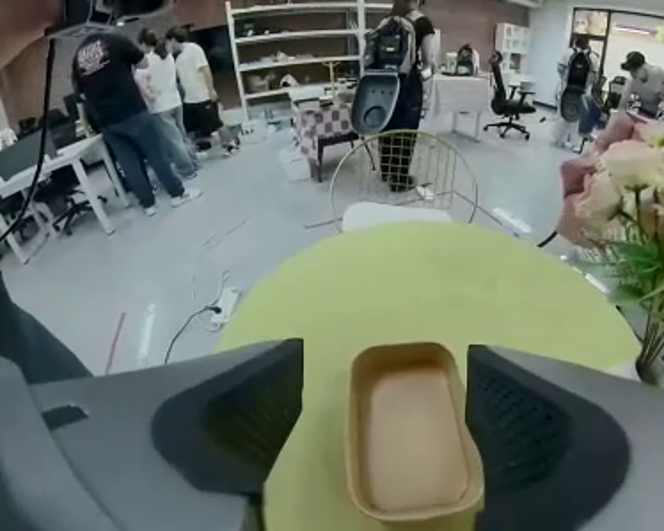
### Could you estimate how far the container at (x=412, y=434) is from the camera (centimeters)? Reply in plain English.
The distance from the camera to the container at (x=412, y=434) is 25.2cm.

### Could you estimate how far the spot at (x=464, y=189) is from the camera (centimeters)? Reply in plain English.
The distance from the camera to the spot at (x=464, y=189) is 208.0cm.

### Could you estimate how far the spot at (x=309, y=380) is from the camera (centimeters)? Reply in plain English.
The distance from the camera to the spot at (x=309, y=380) is 32.8cm.

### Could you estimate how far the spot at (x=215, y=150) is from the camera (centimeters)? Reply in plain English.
The distance from the camera to the spot at (x=215, y=150) is 342.0cm.

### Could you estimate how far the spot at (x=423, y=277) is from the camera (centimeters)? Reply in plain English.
The distance from the camera to the spot at (x=423, y=277) is 41.5cm.

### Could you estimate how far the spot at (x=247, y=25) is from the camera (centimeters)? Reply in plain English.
The distance from the camera to the spot at (x=247, y=25) is 298.5cm.

